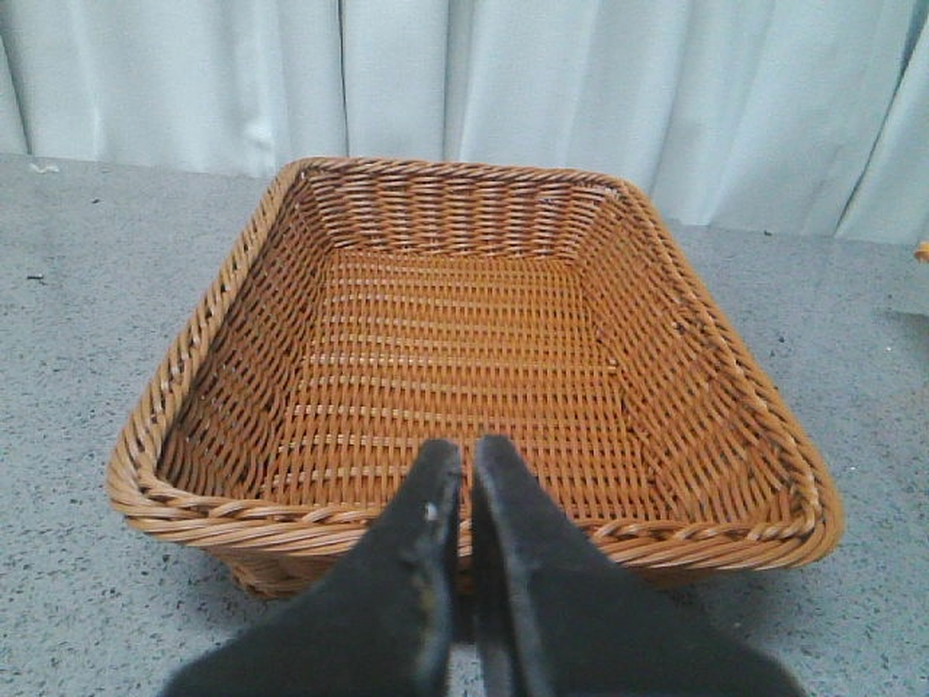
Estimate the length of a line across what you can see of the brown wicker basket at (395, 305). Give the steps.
Real size ≈ 24.2 cm
Edges: (151, 381), (754, 361)
Size in the image = √((754 - 151)² + (381 - 361)²) = 603 px
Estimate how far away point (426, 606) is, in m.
0.064
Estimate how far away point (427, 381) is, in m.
0.368
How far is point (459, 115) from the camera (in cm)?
59.3
